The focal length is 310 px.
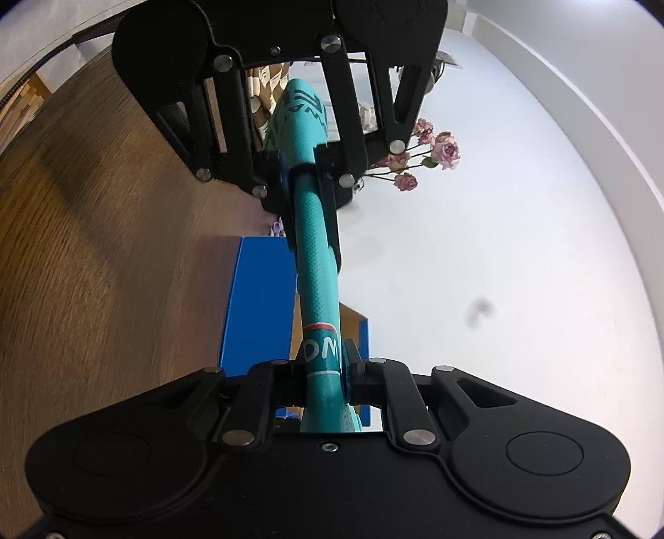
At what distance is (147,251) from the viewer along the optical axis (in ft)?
0.846

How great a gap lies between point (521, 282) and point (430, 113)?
0.992m

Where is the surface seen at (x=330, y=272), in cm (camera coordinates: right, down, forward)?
(0.1, -0.1, 11.9)

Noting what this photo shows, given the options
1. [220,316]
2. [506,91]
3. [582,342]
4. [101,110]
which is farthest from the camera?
[506,91]

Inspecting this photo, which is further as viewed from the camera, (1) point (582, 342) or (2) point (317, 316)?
(1) point (582, 342)

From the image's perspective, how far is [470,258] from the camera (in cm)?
97.9

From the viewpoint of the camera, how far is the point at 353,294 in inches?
36.20

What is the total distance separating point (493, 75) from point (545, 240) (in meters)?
1.670

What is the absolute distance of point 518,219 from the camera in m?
1.067

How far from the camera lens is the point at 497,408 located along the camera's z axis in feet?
0.204

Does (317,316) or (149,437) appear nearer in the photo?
(149,437)

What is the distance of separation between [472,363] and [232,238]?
0.734 meters

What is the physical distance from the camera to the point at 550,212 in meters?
1.091

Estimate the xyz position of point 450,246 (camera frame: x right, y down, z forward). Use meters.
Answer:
(0.415, -0.101, 1.000)

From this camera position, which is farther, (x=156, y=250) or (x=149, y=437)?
(x=156, y=250)

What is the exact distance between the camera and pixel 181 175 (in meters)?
0.312

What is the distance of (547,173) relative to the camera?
1.220 m

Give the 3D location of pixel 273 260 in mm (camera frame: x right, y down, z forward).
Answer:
(-91, -25, 503)

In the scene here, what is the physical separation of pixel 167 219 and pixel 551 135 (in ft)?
6.852

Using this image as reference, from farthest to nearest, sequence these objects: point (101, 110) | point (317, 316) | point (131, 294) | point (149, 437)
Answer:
point (131, 294) > point (101, 110) > point (317, 316) > point (149, 437)

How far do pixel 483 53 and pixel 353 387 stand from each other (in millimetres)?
3219

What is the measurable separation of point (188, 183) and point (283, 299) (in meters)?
0.225

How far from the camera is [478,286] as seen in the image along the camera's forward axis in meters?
0.930
